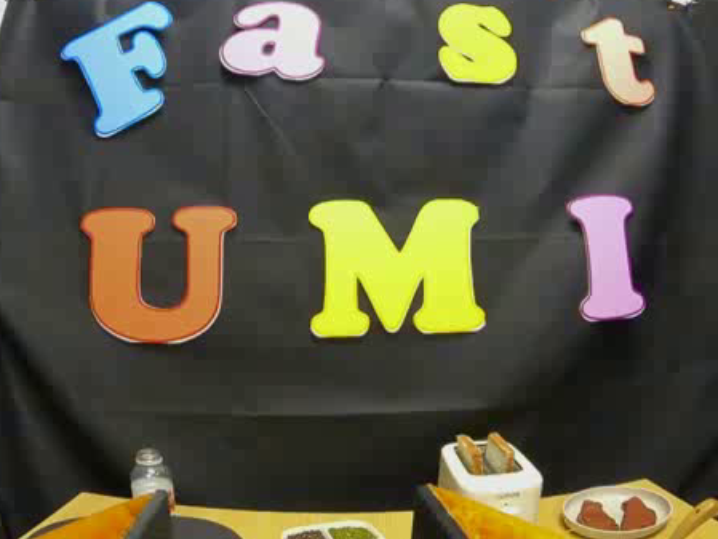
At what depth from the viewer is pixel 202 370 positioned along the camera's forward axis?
0.87 meters

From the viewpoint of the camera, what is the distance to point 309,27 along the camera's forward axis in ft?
3.13

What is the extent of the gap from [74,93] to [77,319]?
0.54 m

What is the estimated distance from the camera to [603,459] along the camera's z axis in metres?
0.88

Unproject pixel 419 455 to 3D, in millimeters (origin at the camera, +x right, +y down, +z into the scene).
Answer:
(120, 393, 898)

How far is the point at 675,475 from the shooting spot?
82.7 cm

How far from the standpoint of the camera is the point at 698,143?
907mm

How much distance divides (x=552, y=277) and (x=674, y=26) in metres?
0.82

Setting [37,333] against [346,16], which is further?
[346,16]

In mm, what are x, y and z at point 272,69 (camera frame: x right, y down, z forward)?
(-164, -454, 939)

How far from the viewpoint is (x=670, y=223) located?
0.91m

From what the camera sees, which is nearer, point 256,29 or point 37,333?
point 37,333

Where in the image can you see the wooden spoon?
(680,531)

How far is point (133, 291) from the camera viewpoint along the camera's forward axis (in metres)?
0.87

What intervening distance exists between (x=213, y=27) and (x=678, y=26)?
1.12m

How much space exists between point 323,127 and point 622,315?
2.334 feet

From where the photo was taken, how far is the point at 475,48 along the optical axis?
97.0cm

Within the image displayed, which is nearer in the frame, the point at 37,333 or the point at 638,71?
the point at 37,333
